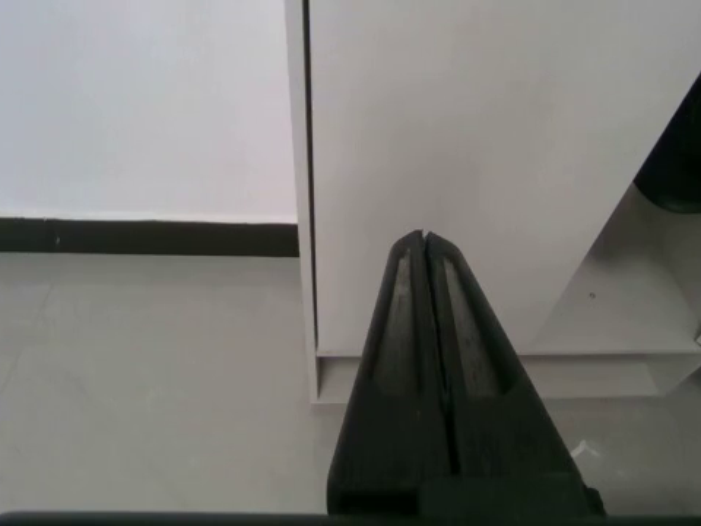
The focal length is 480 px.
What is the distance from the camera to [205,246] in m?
0.61

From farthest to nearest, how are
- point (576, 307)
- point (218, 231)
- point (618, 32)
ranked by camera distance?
point (218, 231)
point (576, 307)
point (618, 32)

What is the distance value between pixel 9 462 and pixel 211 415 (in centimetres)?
18.6

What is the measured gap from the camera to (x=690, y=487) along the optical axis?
0.48 meters

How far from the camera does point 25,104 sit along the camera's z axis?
0.49 meters

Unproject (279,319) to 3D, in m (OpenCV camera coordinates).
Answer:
(-0.083, 0.066, 0.577)

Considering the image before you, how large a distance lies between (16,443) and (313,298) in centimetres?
35.7

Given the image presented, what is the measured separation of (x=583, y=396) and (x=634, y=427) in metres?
0.06

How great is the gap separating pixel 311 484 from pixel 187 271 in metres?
0.30

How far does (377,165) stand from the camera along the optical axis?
26.8cm

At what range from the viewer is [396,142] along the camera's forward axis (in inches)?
10.15

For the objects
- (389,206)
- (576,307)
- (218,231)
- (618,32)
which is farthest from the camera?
(218,231)

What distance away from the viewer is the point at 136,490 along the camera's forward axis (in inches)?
18.27

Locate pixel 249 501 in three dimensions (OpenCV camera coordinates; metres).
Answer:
(-0.096, 0.226, 0.459)

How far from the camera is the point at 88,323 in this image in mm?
566

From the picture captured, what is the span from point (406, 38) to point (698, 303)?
431 millimetres

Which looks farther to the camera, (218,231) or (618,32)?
(218,231)

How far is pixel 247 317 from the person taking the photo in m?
0.58

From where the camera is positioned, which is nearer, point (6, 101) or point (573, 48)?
point (573, 48)

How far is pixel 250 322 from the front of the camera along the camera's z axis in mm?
575

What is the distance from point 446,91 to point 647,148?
0.13 meters

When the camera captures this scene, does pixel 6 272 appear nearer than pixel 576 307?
No

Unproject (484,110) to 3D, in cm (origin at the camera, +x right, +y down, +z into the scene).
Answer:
(6.9, -7.9, 24.4)
